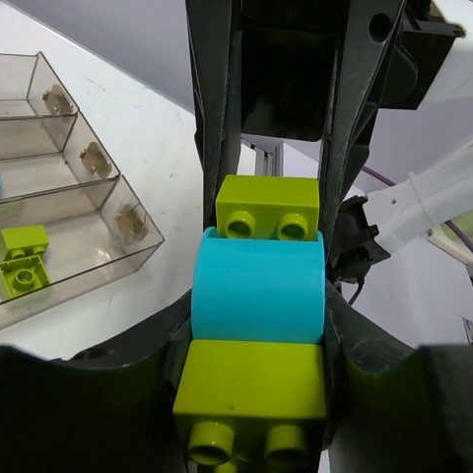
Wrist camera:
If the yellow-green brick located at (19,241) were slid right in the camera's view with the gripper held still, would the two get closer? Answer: yes
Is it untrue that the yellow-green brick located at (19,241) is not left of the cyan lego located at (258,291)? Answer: yes
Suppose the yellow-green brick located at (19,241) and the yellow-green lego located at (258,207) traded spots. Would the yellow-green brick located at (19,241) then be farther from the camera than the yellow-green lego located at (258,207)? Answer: no
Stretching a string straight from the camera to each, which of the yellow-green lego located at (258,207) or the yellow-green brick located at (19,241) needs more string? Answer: the yellow-green brick
